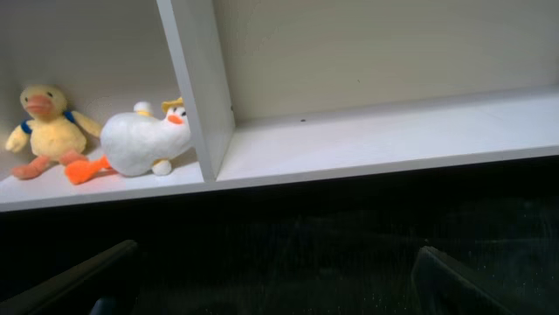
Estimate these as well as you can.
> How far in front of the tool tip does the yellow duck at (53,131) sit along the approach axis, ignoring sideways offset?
~11.2 in
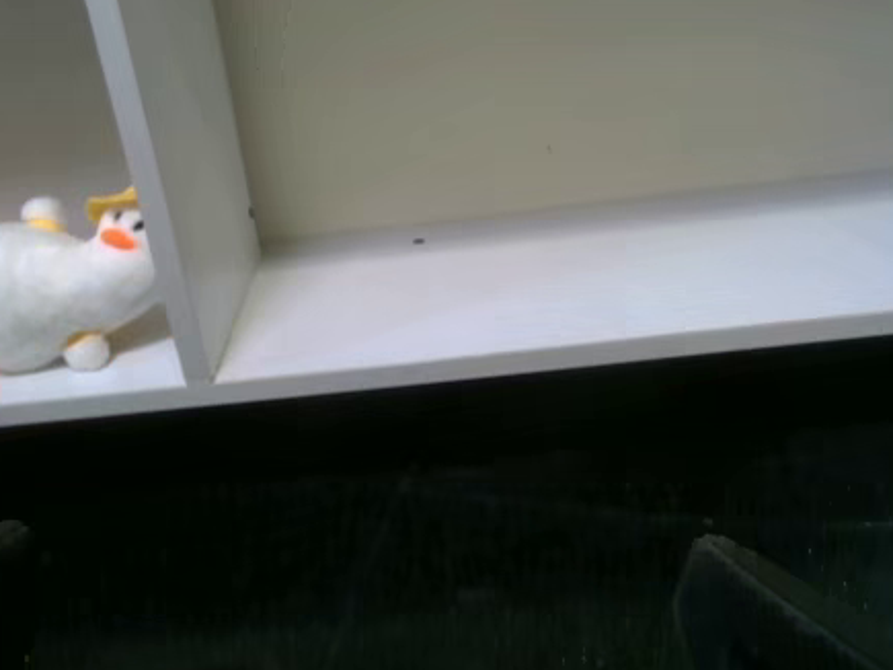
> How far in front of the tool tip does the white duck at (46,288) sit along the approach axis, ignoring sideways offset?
~8.9 in
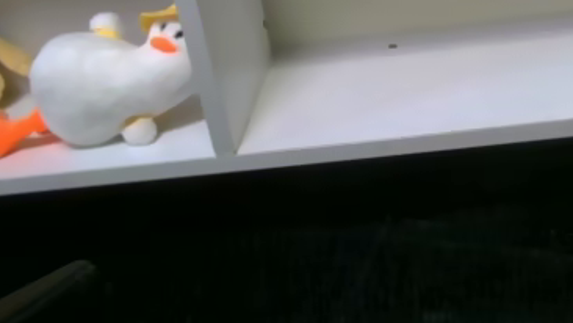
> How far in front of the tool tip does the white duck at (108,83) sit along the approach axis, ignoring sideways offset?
~8.9 in
